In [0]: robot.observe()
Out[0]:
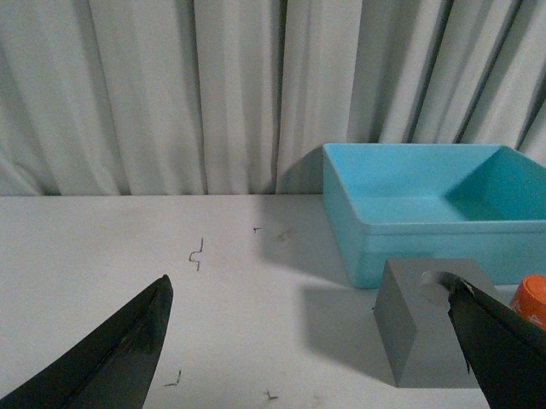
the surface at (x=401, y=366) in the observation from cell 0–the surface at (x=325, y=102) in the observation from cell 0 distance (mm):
372
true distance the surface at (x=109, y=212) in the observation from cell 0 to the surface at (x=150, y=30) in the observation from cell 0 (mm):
288
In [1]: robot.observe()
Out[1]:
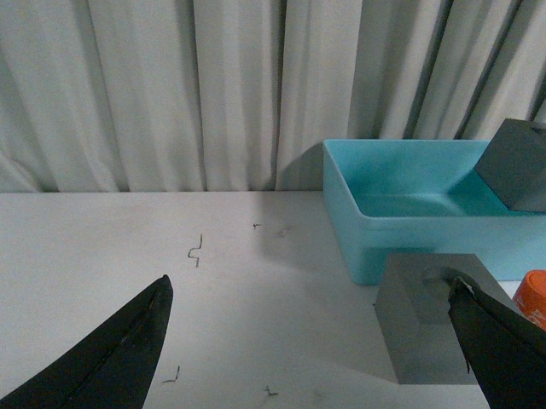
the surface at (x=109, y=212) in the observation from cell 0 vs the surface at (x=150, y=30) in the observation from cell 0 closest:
surface at (x=150, y=30) in the observation from cell 0
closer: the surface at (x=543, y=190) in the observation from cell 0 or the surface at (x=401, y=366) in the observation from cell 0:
surface at (x=401, y=366) in the observation from cell 0
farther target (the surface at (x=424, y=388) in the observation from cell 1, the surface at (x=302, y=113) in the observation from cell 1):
surface at (x=302, y=113) in the observation from cell 1
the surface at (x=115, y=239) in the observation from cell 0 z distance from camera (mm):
502
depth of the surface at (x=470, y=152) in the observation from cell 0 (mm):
573
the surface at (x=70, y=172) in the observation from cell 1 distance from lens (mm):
575
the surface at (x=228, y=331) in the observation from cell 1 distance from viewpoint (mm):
359
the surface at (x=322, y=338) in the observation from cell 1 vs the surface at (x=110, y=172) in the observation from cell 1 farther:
surface at (x=110, y=172) in the observation from cell 1
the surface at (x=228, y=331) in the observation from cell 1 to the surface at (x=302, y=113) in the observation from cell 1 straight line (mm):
334
